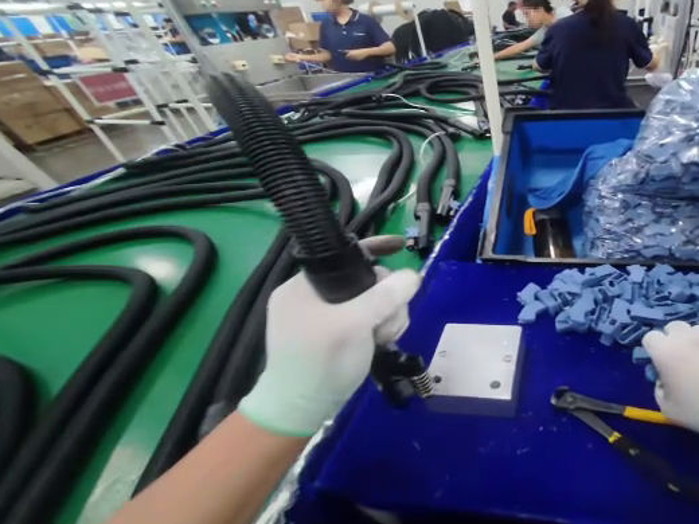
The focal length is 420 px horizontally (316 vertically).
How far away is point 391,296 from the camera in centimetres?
29.8

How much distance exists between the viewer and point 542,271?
57.6 centimetres

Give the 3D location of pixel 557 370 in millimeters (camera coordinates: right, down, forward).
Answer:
(219, 162, 433)

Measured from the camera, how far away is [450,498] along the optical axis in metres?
0.375

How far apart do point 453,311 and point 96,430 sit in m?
0.467

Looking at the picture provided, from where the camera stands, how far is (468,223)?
80.7 centimetres

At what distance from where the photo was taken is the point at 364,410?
488mm

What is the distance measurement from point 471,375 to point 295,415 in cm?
18.1

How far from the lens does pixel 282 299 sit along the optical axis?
328mm

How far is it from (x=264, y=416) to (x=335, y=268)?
129mm

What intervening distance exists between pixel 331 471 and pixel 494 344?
8.24 inches

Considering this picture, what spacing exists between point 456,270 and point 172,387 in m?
0.452

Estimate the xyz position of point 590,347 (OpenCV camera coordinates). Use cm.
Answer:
(26.8, 13.6, 44.1)

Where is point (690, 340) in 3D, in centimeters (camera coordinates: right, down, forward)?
(29.4, 9.9, 30.9)

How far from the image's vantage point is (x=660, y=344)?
1.084 ft

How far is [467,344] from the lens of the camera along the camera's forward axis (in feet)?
1.478

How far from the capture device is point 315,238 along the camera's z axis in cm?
29.2
